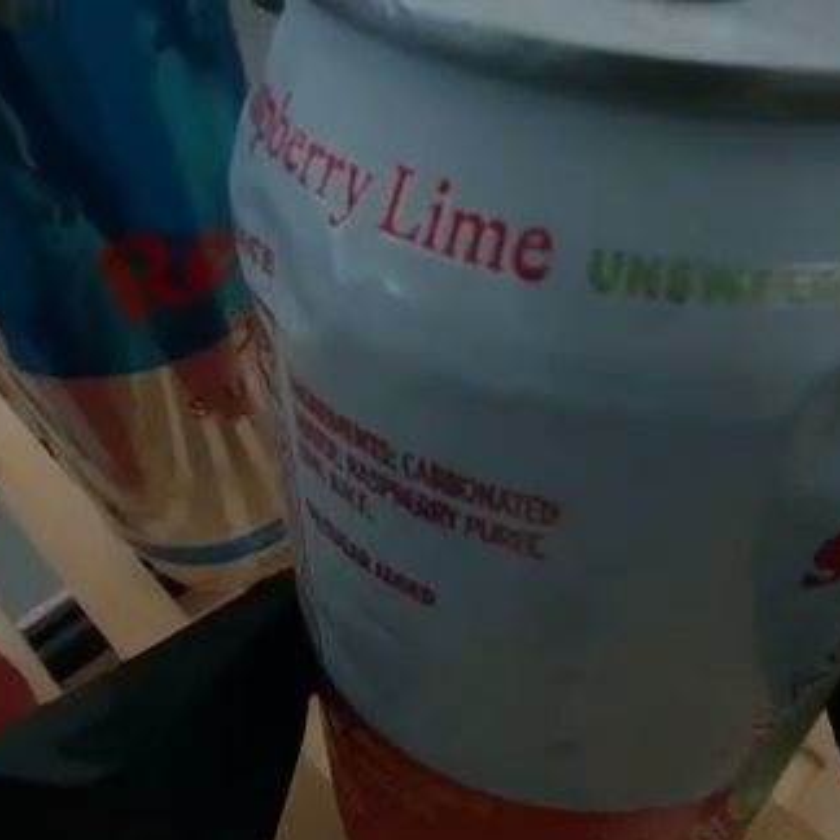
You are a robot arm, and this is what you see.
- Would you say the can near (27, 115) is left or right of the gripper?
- left
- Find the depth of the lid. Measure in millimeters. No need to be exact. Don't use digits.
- forty-four millimetres
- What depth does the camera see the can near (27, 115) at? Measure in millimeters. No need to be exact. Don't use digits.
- ninety-three millimetres
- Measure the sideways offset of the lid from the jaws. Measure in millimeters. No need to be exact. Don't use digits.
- seven millimetres to the right
